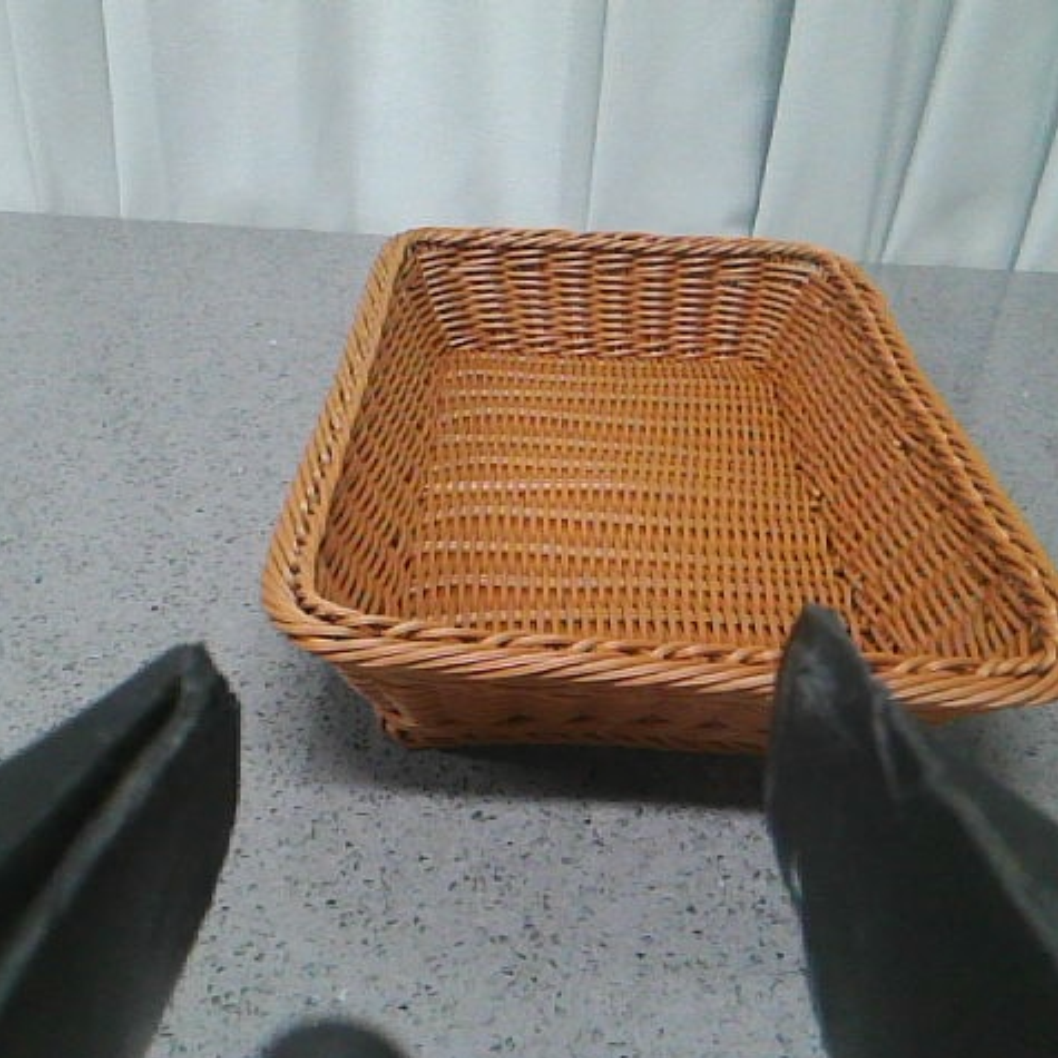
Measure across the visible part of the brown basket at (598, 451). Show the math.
Actual size ≈ 24.2 cm
Opposite edges: (294, 485), (1002, 496)
Size in pixels = √((1002 - 294)² + (496 - 485)²) = 708 px
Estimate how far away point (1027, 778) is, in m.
0.359
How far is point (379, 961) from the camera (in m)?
0.289
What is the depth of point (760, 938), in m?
0.302
